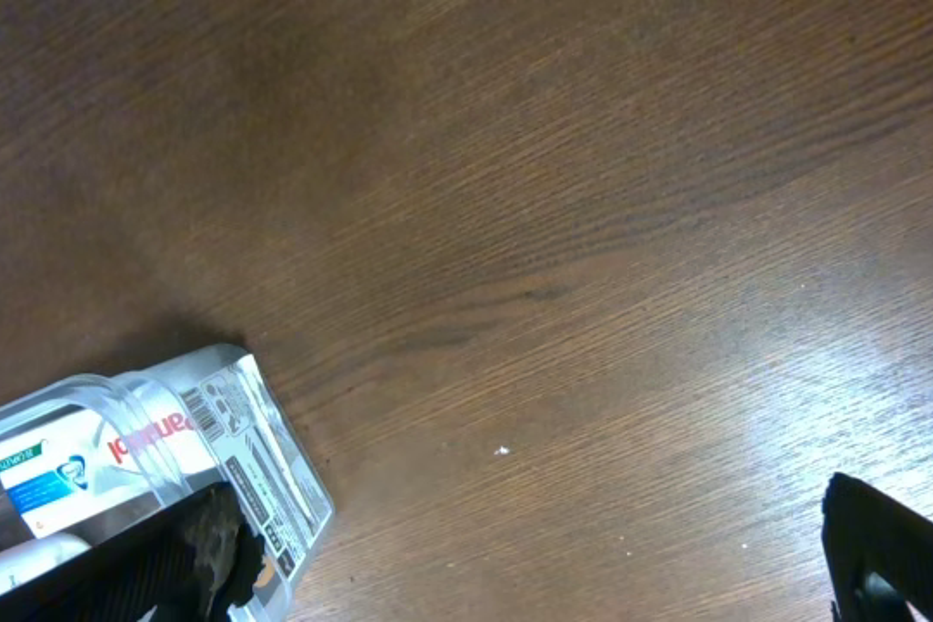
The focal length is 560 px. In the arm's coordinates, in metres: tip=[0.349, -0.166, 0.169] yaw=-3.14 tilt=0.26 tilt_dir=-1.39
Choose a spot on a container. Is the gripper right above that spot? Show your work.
Container: pixel (88, 455)
Where the gripper would land: (530, 316)
Offset right in the picture ≈ -0.207 m
Offset up in the picture ≈ -0.064 m
Picture right, in the arm's axes = (cos(yaw), sin(yaw)) = (cos(-3.14), sin(-3.14)) = (-1.000, -0.002)
Picture up, in the arm's axes = (-sin(yaw), cos(yaw)) = (0.002, -1.000)
Move = offset right * picture right + offset up * picture up = -0.207 * (-1.000, -0.002) + (-0.064) * (0.002, -1.000) = (0.207, 0.064) m
Goal = tip + move = (0.349, -0.166) + (0.207, 0.064) = (0.556, -0.102) m
Distance to move = sqrt(0.207^2 + 0.064^2) = 0.217 m
Lined up (within 0.02 m)? 0.217 >= 0.02, so no
